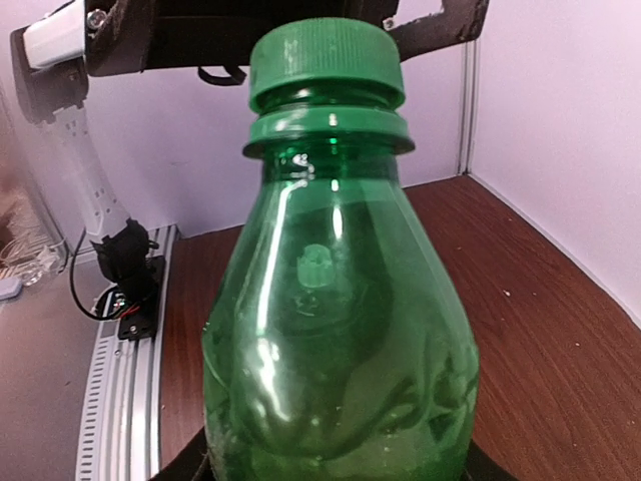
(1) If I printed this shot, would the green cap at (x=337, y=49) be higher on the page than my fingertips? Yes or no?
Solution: yes
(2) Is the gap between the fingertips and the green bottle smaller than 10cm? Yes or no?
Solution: yes
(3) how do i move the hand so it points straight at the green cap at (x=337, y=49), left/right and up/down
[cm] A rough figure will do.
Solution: right by 0cm and up by 10cm
